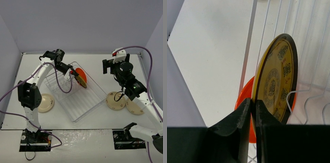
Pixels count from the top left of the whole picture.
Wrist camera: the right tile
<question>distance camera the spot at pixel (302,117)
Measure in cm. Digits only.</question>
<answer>30.7</answer>
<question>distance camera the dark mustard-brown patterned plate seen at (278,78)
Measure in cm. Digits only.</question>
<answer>20.7</answer>
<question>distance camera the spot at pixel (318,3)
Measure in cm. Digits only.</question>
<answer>27.9</answer>
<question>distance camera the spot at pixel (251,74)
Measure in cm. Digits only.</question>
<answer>39.2</answer>
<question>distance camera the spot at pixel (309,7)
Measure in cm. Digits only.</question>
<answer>29.1</answer>
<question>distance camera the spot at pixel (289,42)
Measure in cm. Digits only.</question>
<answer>19.8</answer>
